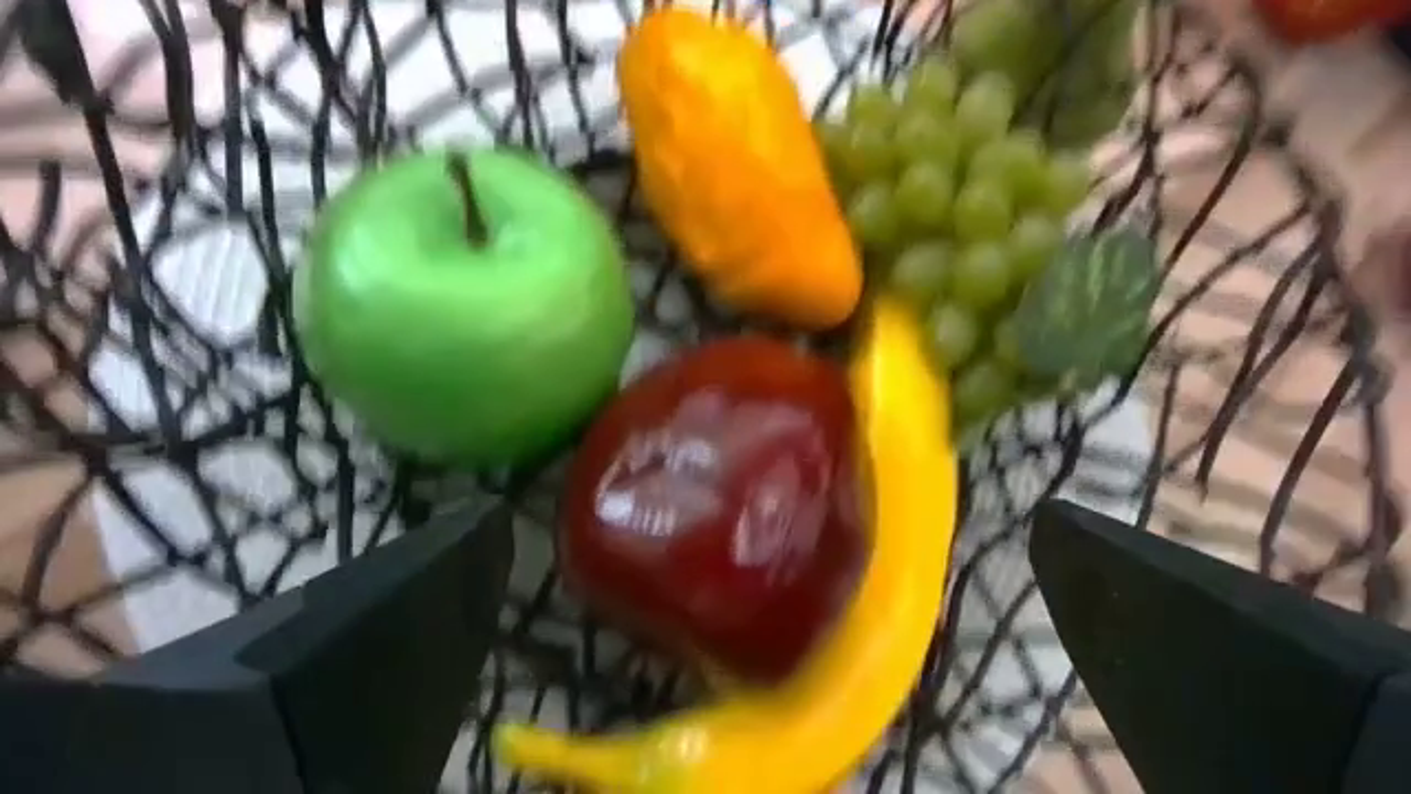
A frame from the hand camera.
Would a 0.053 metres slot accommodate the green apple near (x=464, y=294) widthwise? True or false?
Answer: False
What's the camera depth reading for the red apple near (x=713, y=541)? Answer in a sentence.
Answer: The depth is 0.154 metres.
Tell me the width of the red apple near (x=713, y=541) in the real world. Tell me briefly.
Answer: 0.072 metres, roughly.
